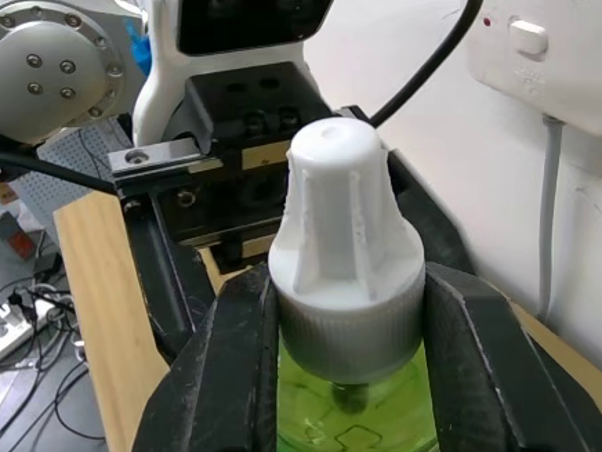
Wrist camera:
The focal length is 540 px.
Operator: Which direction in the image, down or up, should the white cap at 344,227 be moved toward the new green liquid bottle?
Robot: down
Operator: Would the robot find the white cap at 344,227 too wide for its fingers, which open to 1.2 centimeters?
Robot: yes
